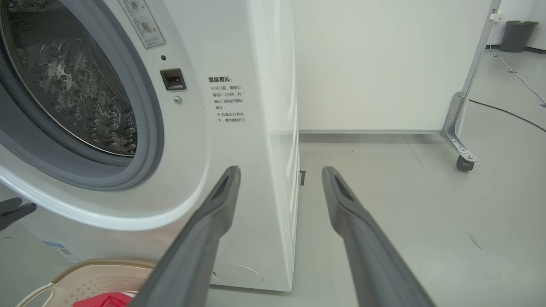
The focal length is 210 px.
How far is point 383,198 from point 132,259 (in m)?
0.662

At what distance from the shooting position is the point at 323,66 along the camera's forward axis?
72.9 centimetres

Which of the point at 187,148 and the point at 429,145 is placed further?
the point at 429,145

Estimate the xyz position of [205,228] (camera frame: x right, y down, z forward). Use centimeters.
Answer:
(-2.2, 2.5, 6.8)

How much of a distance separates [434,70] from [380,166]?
0.367 metres

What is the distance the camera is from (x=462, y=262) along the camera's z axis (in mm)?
449

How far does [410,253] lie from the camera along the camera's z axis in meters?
0.483

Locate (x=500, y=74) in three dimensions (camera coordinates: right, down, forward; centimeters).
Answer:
(166.6, -57.1, 143.0)

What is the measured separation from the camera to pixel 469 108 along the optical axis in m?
1.063

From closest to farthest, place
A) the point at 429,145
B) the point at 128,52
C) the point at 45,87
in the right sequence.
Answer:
the point at 128,52 < the point at 45,87 < the point at 429,145

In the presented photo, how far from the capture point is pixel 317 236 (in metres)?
0.544

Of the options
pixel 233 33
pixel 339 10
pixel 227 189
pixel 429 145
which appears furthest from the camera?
pixel 429 145

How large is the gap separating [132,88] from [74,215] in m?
0.312

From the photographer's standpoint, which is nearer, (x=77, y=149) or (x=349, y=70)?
(x=77, y=149)

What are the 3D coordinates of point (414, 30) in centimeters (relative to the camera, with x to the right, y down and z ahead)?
(44.0, -37.7, 62.7)

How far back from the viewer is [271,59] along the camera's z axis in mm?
215

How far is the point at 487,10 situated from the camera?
22.24 inches

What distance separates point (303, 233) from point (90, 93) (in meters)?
0.642

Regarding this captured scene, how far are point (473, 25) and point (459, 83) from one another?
0.182 meters

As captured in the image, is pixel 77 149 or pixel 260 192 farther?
pixel 77 149

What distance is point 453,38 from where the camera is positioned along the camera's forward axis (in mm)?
622

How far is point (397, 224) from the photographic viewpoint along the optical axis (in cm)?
55.0

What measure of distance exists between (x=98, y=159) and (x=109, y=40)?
281 millimetres
